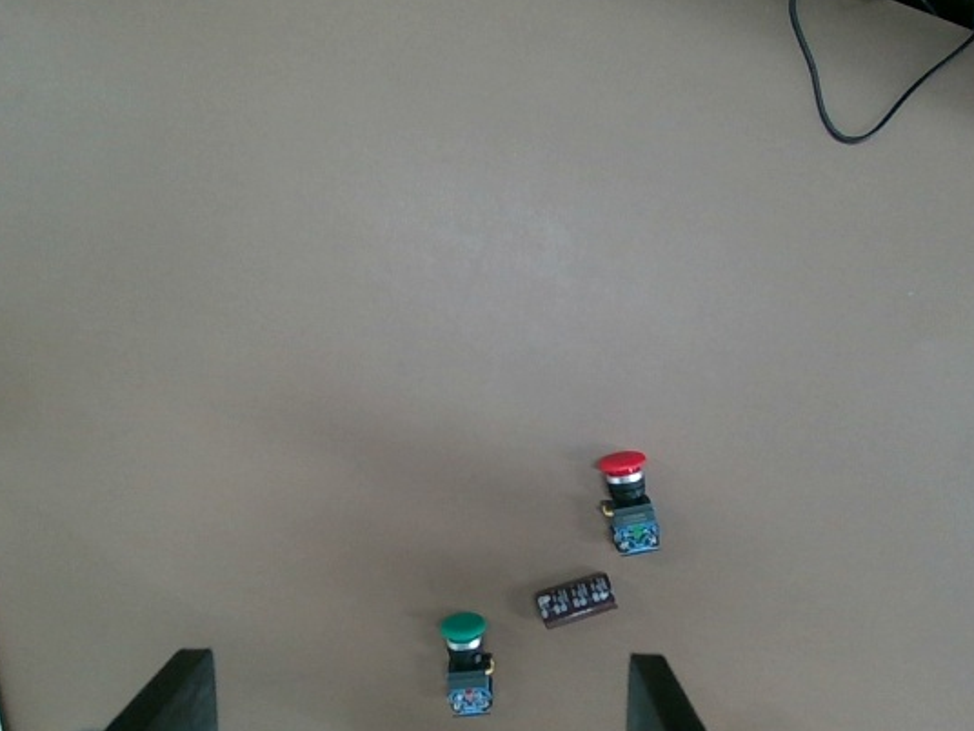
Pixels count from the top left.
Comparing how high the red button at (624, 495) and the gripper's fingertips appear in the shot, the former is higher.
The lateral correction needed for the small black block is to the right.
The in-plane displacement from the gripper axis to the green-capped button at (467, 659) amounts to 8 millimeters to the right and 189 millimeters down.
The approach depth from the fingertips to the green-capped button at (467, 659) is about 399 millimeters.
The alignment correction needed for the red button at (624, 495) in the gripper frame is 132 millimeters to the right and 49 millimeters down.
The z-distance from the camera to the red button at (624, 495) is 558 millimeters.
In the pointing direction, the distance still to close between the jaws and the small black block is 391 millimeters.
